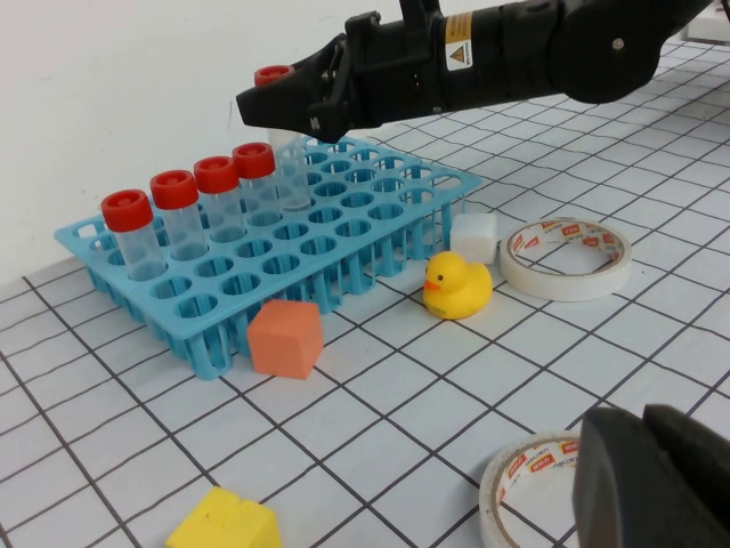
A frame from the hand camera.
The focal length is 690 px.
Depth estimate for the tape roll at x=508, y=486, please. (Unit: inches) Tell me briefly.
Close to 13.7 inches.
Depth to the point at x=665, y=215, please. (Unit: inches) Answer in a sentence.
The camera is 23.1 inches from the point at x=665, y=215.
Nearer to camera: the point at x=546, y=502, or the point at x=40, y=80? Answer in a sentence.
That's the point at x=546, y=502.
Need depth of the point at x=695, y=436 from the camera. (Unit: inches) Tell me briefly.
Close to 3.9 inches.
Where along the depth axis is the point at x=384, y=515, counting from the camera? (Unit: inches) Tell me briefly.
About 13.5 inches.
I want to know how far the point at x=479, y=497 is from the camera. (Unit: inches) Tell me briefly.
Approximately 13.0 inches.
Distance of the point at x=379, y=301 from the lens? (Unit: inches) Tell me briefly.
Estimated at 19.9 inches.
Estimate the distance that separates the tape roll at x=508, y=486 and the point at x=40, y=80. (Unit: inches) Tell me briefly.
Best guess: 17.8 inches.
